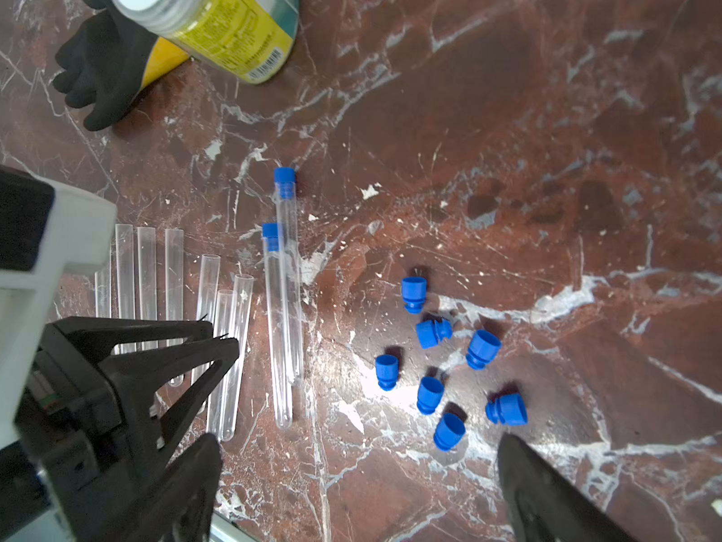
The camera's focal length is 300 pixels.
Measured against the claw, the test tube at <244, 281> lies left.
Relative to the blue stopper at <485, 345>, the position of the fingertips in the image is lower.
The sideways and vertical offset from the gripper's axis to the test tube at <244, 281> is 10.1cm left and 3.9cm down.
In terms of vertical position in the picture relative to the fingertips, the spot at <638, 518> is further down.
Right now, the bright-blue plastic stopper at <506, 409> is 12.0cm from the gripper tips.
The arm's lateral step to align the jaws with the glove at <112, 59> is 23.8cm left.
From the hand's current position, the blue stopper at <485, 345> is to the right.
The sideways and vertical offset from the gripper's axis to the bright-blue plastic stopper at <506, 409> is 8.6cm right and 5.6cm down.
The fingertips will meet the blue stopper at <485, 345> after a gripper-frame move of 7.4cm right, 2.6cm down and 7.9cm forward.
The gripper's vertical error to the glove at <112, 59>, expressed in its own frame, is 12.9cm up.
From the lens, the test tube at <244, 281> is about 27.0cm away.
